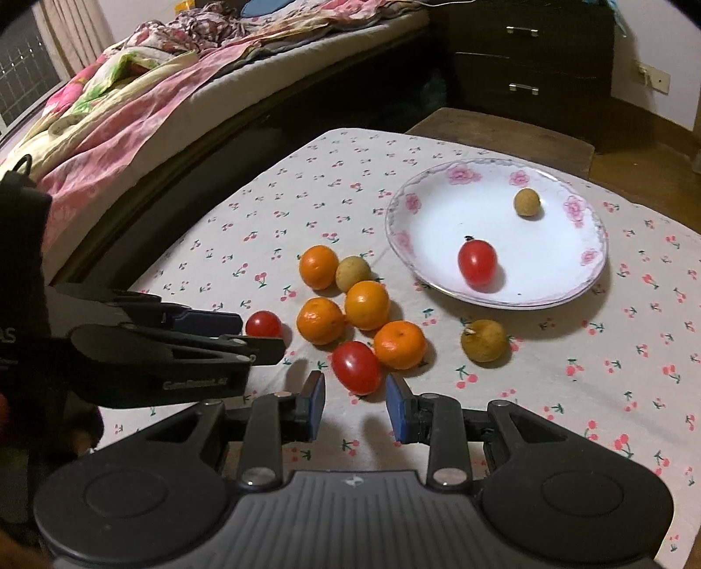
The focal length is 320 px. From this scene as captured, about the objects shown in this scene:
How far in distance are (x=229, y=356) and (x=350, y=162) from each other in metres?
0.324

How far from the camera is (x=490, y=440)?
81 millimetres

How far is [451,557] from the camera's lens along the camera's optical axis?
0.036 meters

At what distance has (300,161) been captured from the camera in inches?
16.58

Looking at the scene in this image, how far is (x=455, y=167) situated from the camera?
0.291 metres

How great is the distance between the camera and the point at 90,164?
264mm

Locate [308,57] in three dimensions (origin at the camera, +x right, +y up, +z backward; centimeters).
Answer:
(-7.9, 43.4, -44.9)

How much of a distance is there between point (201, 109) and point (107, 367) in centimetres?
40.4

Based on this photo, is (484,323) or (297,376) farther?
(297,376)

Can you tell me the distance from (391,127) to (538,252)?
0.652 meters

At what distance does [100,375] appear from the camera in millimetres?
92

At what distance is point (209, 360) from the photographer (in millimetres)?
138

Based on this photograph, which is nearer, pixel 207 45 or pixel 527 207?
pixel 527 207

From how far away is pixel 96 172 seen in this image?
26.8cm

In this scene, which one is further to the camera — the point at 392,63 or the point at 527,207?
the point at 392,63

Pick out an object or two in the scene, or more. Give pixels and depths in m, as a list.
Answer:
- bed (145, 101): 0.301 m

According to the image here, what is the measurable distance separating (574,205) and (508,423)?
25.4 cm

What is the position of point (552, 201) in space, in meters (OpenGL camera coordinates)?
(0.186, 0.096, -0.254)
